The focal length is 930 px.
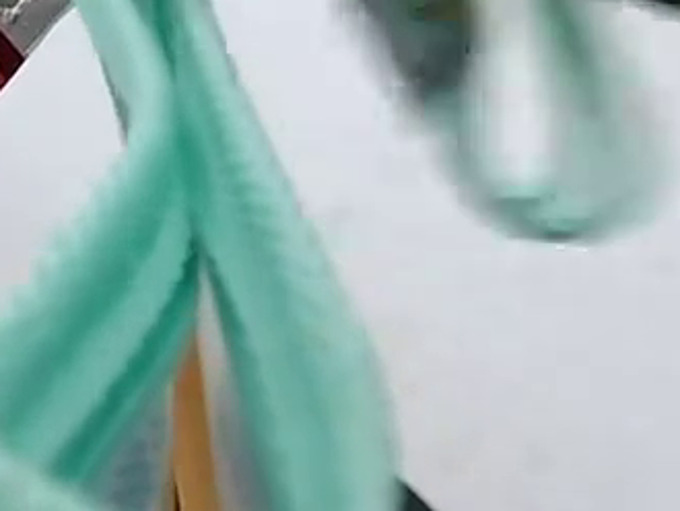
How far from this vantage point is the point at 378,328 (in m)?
0.349

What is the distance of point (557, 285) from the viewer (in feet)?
1.142

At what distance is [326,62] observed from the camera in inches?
16.25

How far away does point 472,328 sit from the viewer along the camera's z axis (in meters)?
0.344

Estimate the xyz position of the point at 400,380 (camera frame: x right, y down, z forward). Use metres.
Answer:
(0.021, 0.044, 0.339)

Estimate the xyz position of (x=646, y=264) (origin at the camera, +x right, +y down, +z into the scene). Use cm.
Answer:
(10.5, 0.3, 34.8)

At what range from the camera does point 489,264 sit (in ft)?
1.164

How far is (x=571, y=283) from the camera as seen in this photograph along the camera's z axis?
34.8 cm

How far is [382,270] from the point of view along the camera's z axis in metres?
0.360

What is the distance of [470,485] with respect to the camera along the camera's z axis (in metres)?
0.319
